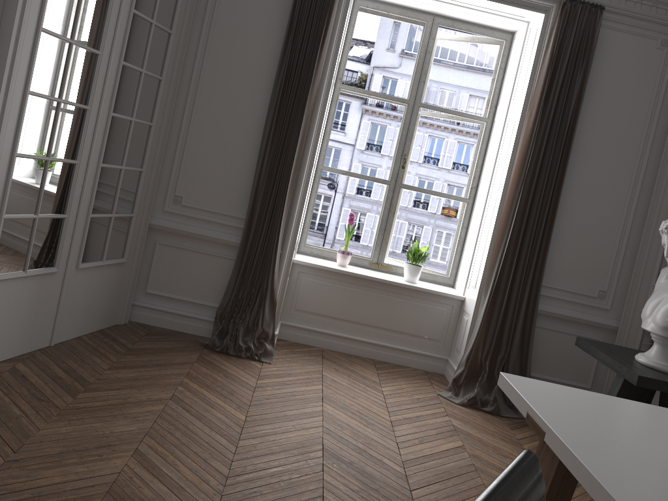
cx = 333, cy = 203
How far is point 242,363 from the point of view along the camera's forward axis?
13.4ft

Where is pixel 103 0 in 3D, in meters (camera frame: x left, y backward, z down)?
(1.35, -3.38, -1.19)

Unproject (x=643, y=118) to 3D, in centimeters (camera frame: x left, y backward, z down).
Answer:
(-241, -448, -66)

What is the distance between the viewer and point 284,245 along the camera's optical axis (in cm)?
442

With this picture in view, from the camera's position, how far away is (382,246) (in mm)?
5156

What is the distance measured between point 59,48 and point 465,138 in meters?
5.82

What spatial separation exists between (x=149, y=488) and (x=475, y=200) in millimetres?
3614

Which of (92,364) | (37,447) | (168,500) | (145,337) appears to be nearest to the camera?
(168,500)

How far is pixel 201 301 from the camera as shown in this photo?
4.47 metres

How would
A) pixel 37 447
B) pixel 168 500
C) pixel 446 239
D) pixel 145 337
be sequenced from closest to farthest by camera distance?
pixel 168 500 → pixel 37 447 → pixel 145 337 → pixel 446 239

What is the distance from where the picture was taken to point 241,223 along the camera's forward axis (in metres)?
4.46

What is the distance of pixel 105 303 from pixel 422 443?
2.36 m

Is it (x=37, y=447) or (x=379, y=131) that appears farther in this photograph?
(x=379, y=131)

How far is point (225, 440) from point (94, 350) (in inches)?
50.3

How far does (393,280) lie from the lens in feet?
15.8

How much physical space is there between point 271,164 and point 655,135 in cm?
300

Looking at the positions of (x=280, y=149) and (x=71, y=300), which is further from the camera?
(x=280, y=149)

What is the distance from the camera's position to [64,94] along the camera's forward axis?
3249mm

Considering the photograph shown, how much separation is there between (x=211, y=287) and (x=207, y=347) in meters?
0.47

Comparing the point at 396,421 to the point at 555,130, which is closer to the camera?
the point at 396,421

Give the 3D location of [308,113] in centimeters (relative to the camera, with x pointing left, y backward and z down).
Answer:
(19, -431, -68)

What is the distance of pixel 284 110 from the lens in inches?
171

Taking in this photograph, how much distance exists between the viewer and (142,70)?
3860mm
